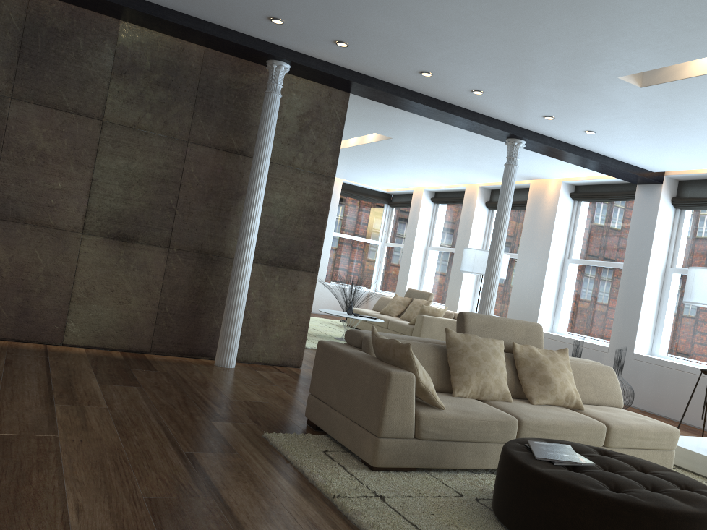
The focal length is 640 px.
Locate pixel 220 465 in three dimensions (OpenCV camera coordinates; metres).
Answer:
(-0.68, 1.02, 3.28)

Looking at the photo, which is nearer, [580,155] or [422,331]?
[580,155]

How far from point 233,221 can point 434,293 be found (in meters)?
7.38

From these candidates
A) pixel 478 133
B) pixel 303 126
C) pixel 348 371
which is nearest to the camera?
pixel 348 371

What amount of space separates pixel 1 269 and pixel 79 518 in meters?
3.62

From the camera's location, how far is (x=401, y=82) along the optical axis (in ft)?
20.6

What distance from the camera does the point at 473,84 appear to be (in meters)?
5.98

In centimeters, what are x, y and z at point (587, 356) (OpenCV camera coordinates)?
(325, 128, 891)

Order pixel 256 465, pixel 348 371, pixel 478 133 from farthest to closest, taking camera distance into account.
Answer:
1. pixel 478 133
2. pixel 348 371
3. pixel 256 465

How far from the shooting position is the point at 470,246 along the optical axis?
38.4 ft

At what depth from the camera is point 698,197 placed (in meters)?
8.11

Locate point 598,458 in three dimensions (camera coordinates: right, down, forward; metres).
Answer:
(1.27, 1.00, 3.34)

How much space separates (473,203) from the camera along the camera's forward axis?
11750mm

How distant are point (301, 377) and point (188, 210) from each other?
1909 mm

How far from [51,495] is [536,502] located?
205 centimetres

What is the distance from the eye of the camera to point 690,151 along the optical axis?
6931mm

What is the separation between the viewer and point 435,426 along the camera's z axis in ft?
12.1

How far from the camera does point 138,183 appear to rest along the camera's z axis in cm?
579

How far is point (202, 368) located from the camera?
226 inches

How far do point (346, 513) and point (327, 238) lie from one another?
37.2 feet

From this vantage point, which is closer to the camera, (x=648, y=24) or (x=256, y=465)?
(x=256, y=465)

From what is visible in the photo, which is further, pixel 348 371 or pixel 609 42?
pixel 609 42

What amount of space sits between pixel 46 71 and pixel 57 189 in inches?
38.6
